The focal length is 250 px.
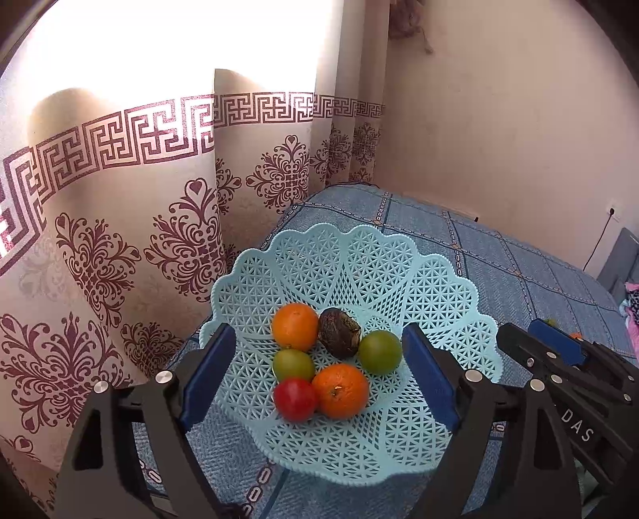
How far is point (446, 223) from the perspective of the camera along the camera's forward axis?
39.7 centimetres

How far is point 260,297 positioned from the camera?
0.655 ft

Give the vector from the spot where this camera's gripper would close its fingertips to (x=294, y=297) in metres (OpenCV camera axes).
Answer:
(-0.020, -0.003, 0.091)

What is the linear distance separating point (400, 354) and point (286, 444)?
10.4 cm

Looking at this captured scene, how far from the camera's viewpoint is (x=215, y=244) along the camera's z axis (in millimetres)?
226

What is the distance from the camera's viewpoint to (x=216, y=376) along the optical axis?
0.273 feet

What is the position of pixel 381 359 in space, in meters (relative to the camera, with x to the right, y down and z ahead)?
(0.046, 0.068, 0.159)

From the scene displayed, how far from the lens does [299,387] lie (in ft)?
0.434

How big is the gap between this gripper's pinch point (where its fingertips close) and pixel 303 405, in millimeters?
49

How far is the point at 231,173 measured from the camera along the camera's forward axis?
1.154ft

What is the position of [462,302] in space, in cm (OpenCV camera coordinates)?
(12.9, 3.6, 18.9)

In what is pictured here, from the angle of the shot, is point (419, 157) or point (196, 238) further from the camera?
point (419, 157)

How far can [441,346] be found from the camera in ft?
0.599

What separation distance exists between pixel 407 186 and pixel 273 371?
3.848 feet

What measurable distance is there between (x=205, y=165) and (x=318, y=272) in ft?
0.466

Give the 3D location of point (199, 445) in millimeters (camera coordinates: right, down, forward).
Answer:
(-78, 122, 116)

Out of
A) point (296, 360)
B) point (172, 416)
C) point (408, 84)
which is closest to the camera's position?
point (172, 416)

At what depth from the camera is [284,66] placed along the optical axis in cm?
27.4

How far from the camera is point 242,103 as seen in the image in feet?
0.962

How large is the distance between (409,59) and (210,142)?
111.4cm

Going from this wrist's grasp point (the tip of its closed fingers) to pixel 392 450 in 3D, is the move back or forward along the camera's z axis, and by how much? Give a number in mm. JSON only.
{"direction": "back", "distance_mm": 21}

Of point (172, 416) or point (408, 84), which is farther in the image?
point (408, 84)

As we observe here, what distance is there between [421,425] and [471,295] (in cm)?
11.7

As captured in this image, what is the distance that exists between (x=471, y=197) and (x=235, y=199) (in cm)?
112.0

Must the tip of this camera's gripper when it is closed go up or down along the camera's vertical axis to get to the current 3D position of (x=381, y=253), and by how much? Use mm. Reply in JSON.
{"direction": "up", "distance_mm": 43}

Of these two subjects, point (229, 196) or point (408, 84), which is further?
point (408, 84)

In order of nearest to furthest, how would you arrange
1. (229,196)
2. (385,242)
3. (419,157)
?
(385,242), (229,196), (419,157)
